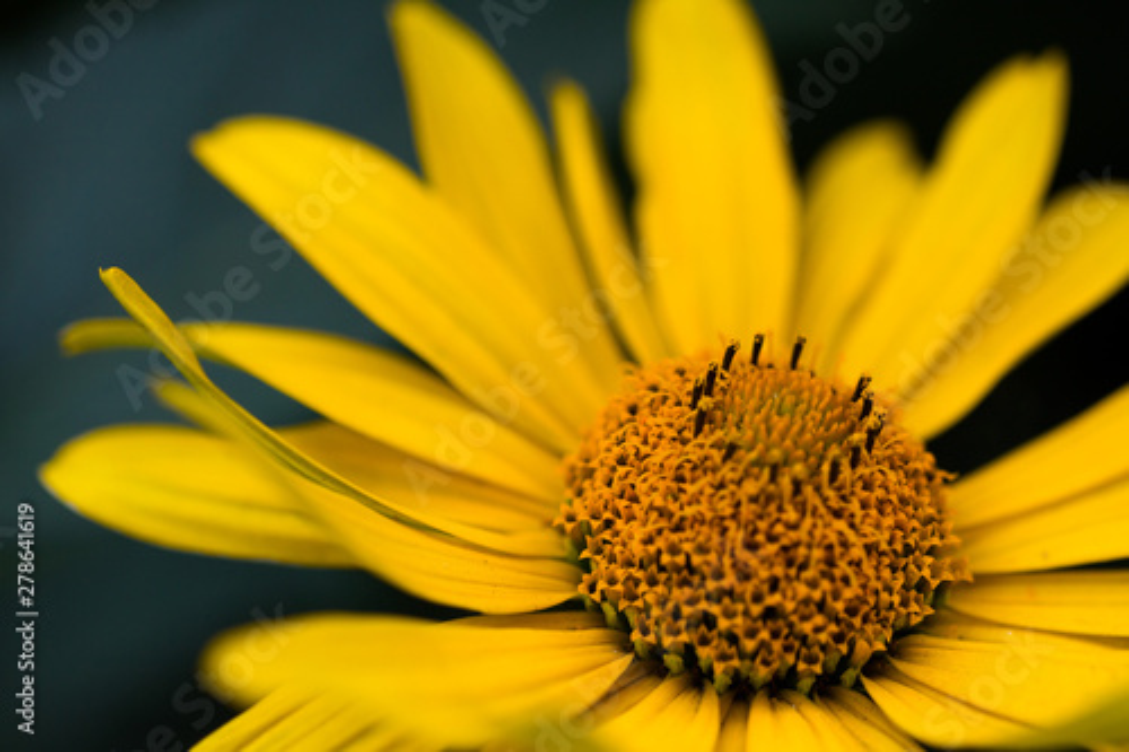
1. Guess how far the spot at [1064, 536] is from the lens.
9.4 centimeters
2. So how far away from us is the flower disc floret in this picture?
8.7 centimeters
3. How far is the spot at [1121, 459] from me, looking through this camera?
9.5 centimeters
